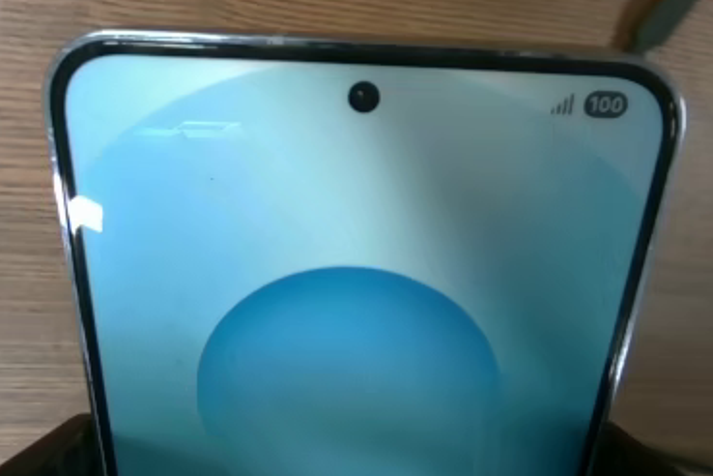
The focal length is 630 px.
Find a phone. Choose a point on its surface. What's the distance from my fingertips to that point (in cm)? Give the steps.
Where the fingertips would meet: at (344, 450), depth: about 9.5 cm
Phone: at (360, 209), depth: about 7.2 cm
Ahead = object depth - fingertip depth = 7.2 - 9.5 = -2.3 cm
Right of the fingertips: about 0.2 cm
Down from the fingertips: about -3.6 cm
Total distance = sqrt(ahead^2 + right^2 + down^2) = sqrt((-2.3)^2 + 0.2^2 + (-3.6)^2) = 4.3 cm
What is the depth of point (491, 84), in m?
0.067
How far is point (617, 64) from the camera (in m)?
0.067
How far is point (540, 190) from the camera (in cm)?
7.1
